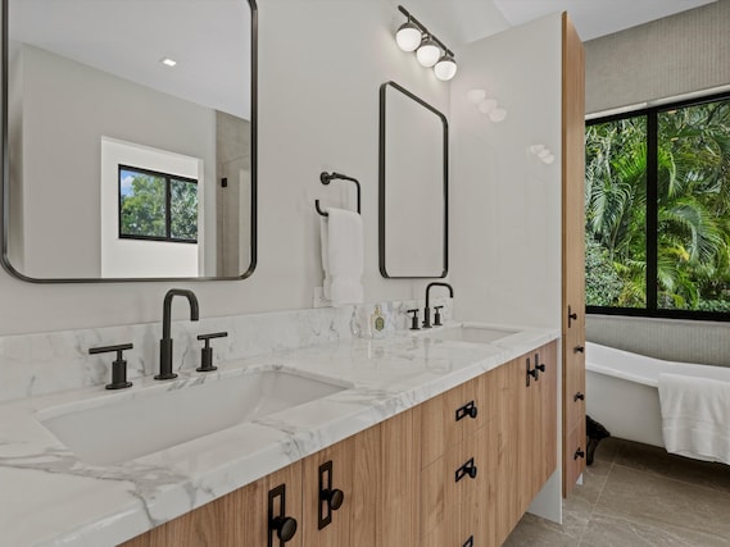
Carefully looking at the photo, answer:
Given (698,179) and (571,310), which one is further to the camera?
(698,179)

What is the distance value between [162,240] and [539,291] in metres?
1.72

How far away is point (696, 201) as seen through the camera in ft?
10.3

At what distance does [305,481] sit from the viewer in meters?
0.73

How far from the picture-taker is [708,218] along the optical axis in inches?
122

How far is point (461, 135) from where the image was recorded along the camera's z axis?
2405 mm

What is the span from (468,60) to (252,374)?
6.79 feet

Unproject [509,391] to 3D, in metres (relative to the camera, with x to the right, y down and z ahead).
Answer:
(0.51, 0.42, 1.51)

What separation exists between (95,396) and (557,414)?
1907 mm

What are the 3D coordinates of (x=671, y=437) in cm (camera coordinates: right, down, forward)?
(163, 87, 225)

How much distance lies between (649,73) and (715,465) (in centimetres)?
272

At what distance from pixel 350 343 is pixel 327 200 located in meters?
0.54

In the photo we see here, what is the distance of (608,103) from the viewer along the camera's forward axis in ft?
11.1

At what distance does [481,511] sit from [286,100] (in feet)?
4.81

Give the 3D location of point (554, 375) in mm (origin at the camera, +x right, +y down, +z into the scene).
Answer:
(897, 484, 2024)

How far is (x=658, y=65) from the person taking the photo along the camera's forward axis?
315 cm

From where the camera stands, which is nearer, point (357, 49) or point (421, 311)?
point (357, 49)

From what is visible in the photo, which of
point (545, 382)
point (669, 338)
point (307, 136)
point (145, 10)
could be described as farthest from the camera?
point (669, 338)

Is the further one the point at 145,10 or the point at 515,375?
the point at 515,375

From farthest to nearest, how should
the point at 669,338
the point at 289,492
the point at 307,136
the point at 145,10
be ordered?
the point at 669,338, the point at 307,136, the point at 145,10, the point at 289,492

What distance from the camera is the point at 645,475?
7.86 ft

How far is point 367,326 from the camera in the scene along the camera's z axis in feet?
5.80

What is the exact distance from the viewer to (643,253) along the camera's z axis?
3366 millimetres
